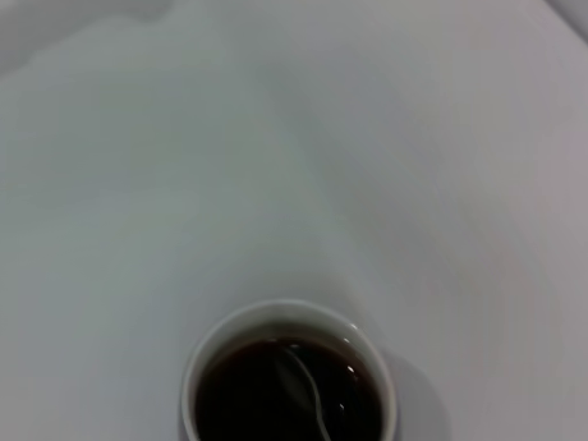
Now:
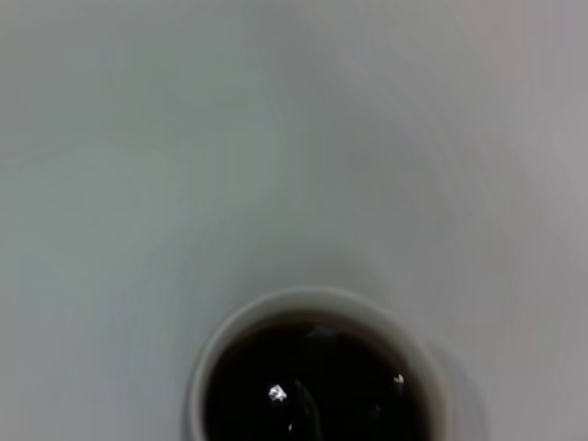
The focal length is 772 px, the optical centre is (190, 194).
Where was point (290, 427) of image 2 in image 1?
[275, 420]
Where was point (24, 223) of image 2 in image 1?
[45, 263]
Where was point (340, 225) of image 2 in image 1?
[315, 256]
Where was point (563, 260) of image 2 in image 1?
[508, 280]
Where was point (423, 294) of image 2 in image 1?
[388, 313]
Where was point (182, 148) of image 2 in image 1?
[178, 196]
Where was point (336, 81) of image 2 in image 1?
[310, 135]
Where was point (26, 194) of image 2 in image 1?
[46, 239]
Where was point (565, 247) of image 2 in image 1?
[510, 269]
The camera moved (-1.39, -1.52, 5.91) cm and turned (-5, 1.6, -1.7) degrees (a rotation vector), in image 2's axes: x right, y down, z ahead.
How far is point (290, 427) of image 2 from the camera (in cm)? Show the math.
In image 1: (275, 420)
Lens distortion: small
Corrected for the turn = (275, 420) rotated by (5, -1.6, 1.7) degrees = (246, 350)
Disparity in y = 350 - 427 = -77 px
Pixels from centre = 350 - 194 = 156 px
Depth = (focal length * move down - pixels from centre * move ahead) / disparity = (772 * (-1.52) - 156 * 5.91) / (-77) = (-1173.44 - 921.96) / (-77) = -2095.4 / (-77) = 27.2 cm
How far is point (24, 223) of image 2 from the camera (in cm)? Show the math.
In image 1: (45, 263)
Lens distortion: small
Corrected for the turn = (45, 263) rotated by (5, -1.6, 1.7) degrees = (22, 191)
Disparity in y = 191 - 223 = -32 px
Pixels from centre = 191 - 194 = -3 px
Depth = (focal length * move down - pixels from centre * move ahead) / disparity = (772 * (-1.52) - (-3) * 5.91) / (-32) = (-1173.44 - (-17.73)) / (-32) = -1155.71 / (-32) = 36.1 cm
